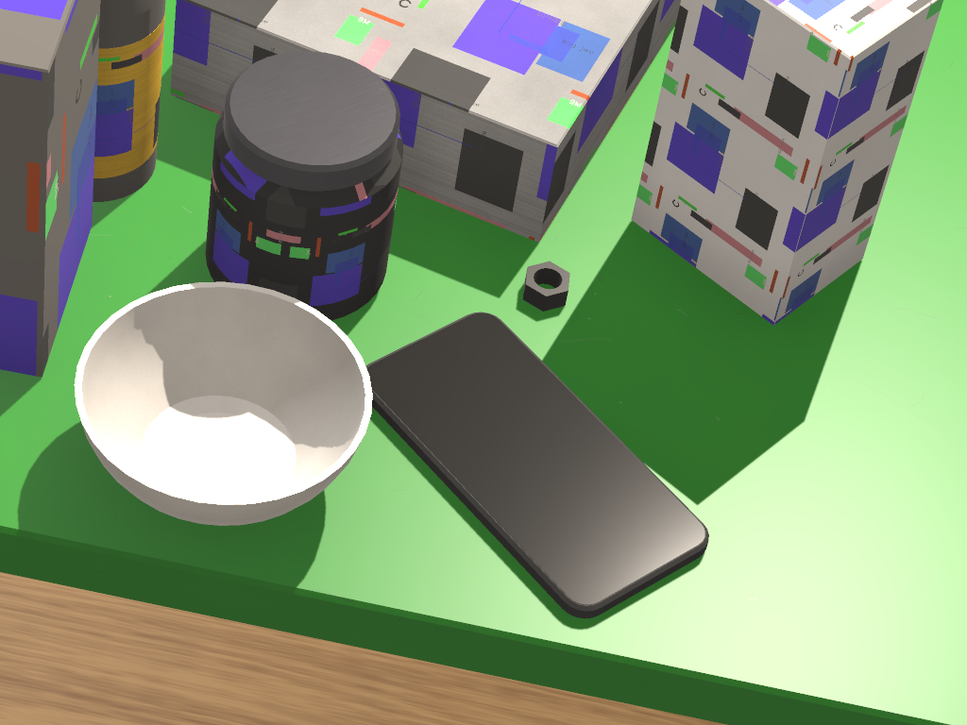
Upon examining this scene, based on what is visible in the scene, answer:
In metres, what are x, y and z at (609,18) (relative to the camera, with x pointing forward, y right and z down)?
(1.373, 0.058, -0.159)

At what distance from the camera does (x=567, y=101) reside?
4.369 feet

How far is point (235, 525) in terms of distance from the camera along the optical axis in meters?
1.225

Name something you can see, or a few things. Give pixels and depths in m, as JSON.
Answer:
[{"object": "phone", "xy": [534, 464], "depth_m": 1.256}, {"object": "nut", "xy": [550, 278], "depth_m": 1.336}]

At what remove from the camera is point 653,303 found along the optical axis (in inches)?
52.75

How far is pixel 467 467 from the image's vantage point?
125.0 centimetres

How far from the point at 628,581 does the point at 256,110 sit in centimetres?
25.1

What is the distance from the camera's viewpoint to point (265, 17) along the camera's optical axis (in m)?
1.344

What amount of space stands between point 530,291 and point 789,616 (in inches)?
7.78

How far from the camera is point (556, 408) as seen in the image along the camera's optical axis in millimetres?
1279

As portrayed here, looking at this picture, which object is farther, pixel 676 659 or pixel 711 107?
pixel 711 107

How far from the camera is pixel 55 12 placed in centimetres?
115.8

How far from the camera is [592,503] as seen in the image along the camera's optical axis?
1.246 metres

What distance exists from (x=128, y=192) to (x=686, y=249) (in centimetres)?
25.4

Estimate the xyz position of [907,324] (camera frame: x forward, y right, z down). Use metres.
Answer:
(1.351, 0.192, -0.017)

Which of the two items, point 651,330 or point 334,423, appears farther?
point 651,330

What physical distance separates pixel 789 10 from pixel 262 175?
230 mm
